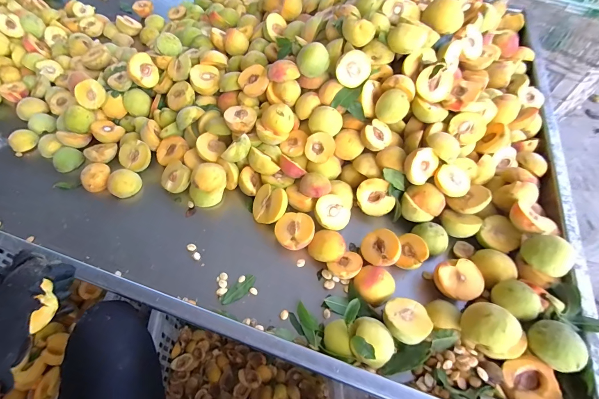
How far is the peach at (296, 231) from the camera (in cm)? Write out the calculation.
Edges: (273, 230), (314, 230)
Actual size ≈ 6.9 cm
Size in the image = 314 - 273 = 41 px
Focal length ≈ 310 px
Distance = focal length · actual size / size in the image = 310 · 6.9 / 41 = 52.2 cm
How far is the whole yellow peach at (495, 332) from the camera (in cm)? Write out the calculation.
Edges: (463, 311), (516, 344)
Actual size ≈ 8.3 cm
Size in the image = √((516 - 463)² + (344 - 311)²) = 62 px
Distance = focal length · actual size / size in the image = 310 · 8.3 / 62 = 41.5 cm
